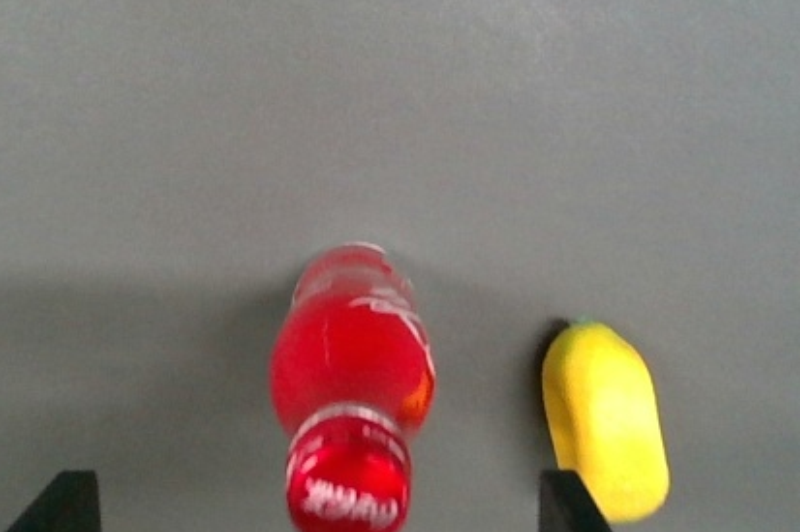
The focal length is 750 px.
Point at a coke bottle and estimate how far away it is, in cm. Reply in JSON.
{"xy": [351, 358], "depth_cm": 20.0}
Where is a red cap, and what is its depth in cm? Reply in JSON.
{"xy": [345, 455], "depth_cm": 15.6}
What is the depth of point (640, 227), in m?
0.337
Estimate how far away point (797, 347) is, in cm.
34.5
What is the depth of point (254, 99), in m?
0.328
